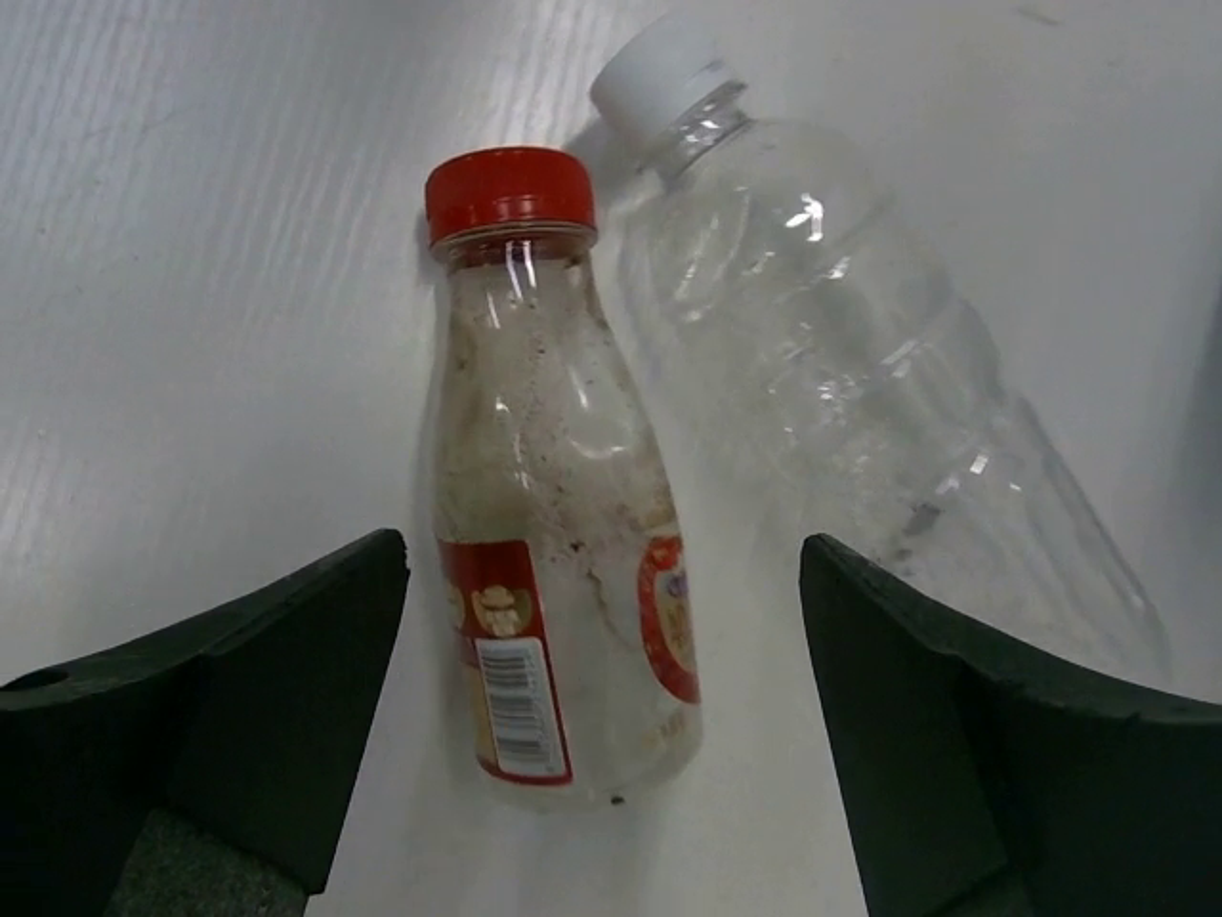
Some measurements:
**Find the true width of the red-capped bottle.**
Approx. 5.6 cm

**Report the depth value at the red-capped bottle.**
Approx. 16.6 cm

